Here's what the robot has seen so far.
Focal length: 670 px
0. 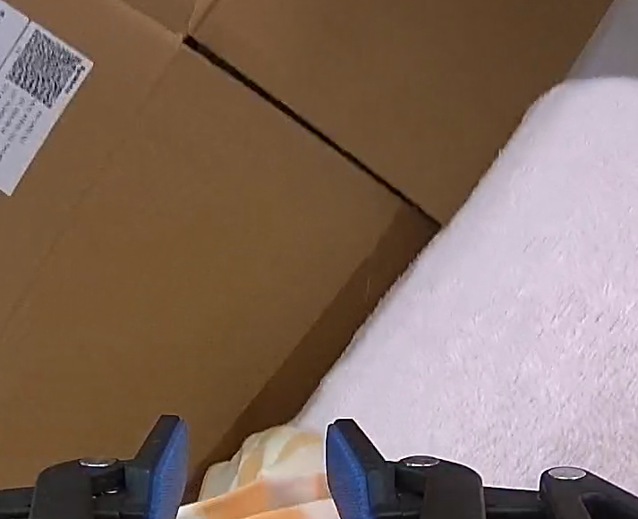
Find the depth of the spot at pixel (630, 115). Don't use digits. twenty-two centimetres
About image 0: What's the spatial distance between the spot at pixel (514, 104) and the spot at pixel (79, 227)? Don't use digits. twenty-three centimetres
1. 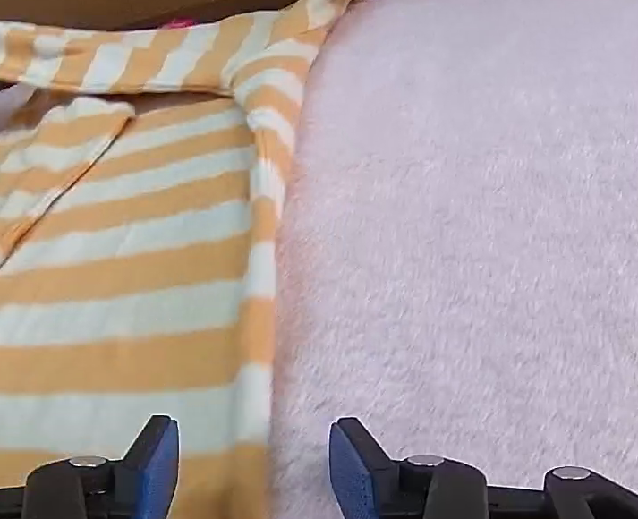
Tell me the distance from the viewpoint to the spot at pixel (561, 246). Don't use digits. twenty-one centimetres
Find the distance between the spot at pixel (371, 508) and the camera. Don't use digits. ten centimetres
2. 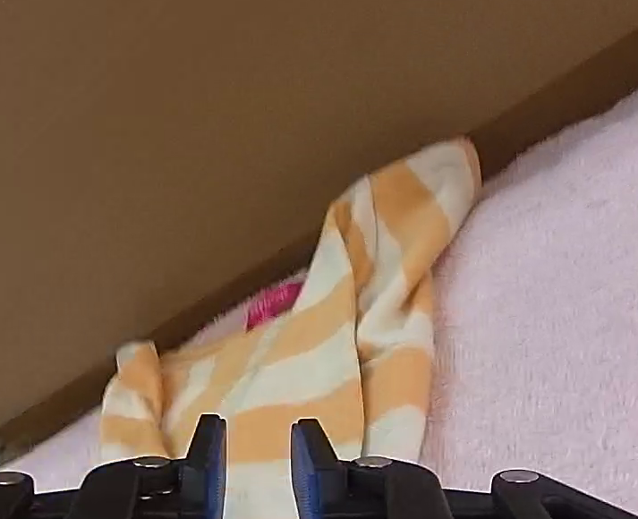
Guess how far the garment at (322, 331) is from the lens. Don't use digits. thirty centimetres
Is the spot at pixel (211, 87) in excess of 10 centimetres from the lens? yes
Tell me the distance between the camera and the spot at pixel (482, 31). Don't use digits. twenty-eight centimetres
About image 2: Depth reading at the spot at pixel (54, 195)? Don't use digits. thirty-six centimetres
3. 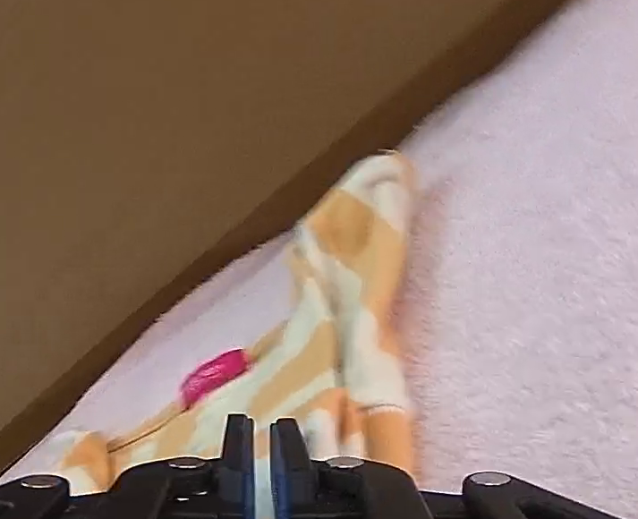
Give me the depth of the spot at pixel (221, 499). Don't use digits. ten centimetres
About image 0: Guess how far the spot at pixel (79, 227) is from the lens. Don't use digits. thirty-two centimetres
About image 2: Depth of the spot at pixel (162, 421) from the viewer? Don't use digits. thirty-five centimetres
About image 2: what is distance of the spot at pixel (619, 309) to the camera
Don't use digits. twenty centimetres
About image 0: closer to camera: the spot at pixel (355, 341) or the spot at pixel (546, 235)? the spot at pixel (546, 235)
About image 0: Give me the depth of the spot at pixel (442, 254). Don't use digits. thirty centimetres
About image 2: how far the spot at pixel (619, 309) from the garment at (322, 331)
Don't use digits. thirteen centimetres
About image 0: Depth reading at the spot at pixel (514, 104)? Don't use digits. thirty-four centimetres
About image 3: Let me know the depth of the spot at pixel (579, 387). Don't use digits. eighteen centimetres
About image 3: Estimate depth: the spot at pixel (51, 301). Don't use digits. forty-four centimetres
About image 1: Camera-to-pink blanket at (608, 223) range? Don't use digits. twenty-one centimetres
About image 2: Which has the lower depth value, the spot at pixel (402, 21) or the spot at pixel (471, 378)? the spot at pixel (471, 378)
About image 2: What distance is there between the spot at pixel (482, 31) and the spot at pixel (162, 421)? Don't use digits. twenty-six centimetres
